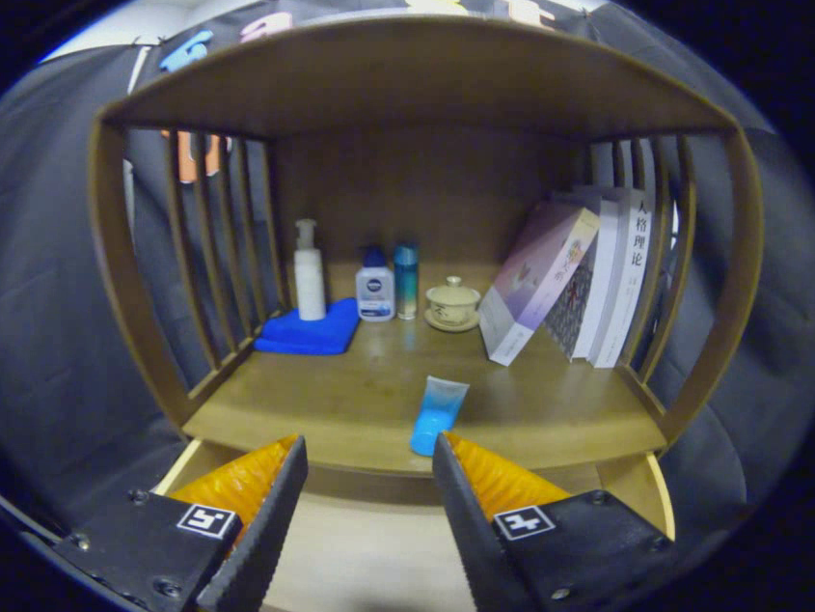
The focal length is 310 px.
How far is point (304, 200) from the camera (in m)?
0.472
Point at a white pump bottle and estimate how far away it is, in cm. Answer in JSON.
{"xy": [308, 273], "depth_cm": 48.0}
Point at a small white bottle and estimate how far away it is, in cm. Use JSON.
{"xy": [375, 292], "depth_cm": 48.7}
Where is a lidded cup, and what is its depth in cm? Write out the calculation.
Location: (453, 303)
Opposite edges: (427, 302), (476, 306)
Span in pixels = √((476 − 427)² + (306 − 302)²) = 49 px
True span ≈ 7.3 cm
Depth = focal length × true span ÷ span in pixels = 310 × 7.3 ÷ 49 = 46.2 cm
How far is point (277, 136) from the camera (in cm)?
39.9
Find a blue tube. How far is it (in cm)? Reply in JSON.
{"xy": [437, 414], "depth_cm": 26.1}
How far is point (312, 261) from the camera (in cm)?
47.6
